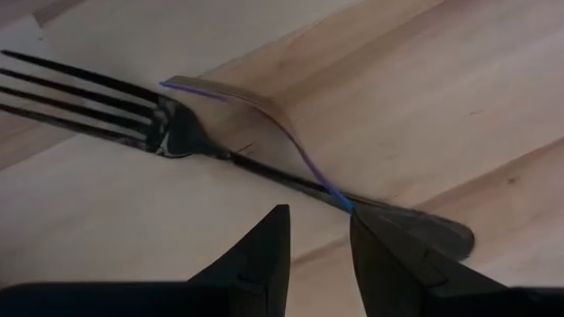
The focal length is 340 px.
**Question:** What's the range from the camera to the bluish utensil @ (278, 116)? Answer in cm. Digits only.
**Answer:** 14.4

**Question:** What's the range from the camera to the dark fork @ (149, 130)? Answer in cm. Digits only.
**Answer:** 13.9

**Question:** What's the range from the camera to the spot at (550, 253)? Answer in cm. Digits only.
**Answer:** 17.0

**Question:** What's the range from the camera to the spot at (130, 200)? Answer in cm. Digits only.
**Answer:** 14.8

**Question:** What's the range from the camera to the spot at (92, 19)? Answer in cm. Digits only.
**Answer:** 13.1

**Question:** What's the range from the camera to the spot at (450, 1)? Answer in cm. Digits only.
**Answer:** 13.7

